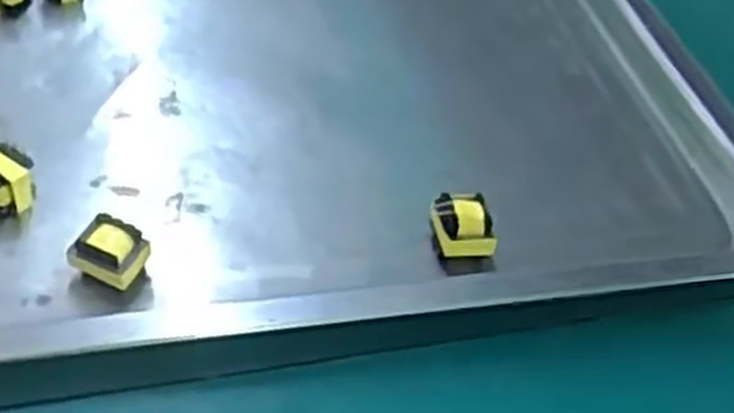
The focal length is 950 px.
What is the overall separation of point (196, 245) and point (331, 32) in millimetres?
140

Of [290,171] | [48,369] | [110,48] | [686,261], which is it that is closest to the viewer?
[48,369]

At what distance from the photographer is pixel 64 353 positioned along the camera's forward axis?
1.004ft

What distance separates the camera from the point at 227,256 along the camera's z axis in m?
0.358

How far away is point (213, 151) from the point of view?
39.7 centimetres

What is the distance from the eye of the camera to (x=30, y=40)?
0.439 metres

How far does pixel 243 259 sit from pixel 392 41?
14.7cm

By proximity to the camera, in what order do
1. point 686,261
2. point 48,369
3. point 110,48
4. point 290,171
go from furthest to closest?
1. point 110,48
2. point 290,171
3. point 686,261
4. point 48,369

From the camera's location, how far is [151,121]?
0.407 m

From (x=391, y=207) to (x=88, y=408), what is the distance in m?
0.135

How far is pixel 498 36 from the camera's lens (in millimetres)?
454

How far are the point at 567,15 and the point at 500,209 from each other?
0.143m

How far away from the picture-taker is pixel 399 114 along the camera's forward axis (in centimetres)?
41.6

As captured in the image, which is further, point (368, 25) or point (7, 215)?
point (368, 25)

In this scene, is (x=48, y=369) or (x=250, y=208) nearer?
(x=48, y=369)

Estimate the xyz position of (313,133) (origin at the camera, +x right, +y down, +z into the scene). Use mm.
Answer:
(-23, -31, 408)

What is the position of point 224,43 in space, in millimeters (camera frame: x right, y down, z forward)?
(-67, -77, 441)

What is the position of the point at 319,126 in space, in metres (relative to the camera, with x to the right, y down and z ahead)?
(-0.021, -0.035, 0.413)

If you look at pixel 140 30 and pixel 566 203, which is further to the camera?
pixel 140 30

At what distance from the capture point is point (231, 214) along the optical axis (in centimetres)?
37.4

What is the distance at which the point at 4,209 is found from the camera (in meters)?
0.363

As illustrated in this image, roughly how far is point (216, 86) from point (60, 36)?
0.086 metres

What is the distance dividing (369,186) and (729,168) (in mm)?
146
